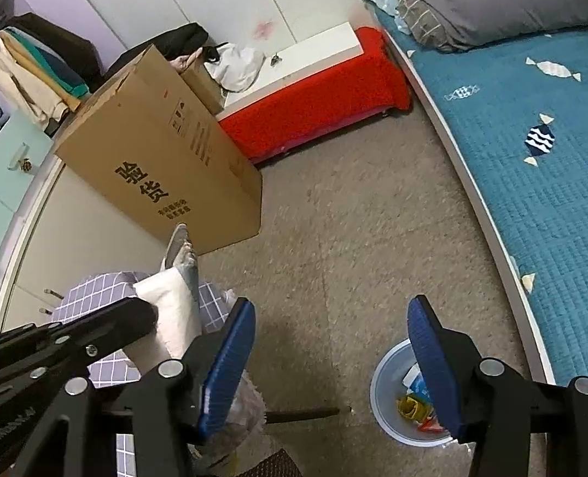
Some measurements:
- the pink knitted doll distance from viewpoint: Pink knitted doll not visible.
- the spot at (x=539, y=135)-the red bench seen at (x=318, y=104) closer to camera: The spot at (x=539, y=135).
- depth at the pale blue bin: 68.6cm.
